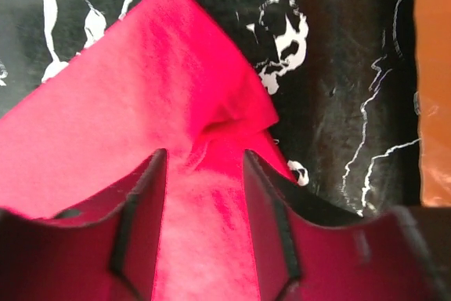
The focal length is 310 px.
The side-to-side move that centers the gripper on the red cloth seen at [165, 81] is 2.1 centimeters left.
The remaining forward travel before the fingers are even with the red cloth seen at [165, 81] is 4.0 centimeters.
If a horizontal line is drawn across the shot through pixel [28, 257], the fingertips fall above it.
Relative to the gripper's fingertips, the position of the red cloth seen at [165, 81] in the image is higher.
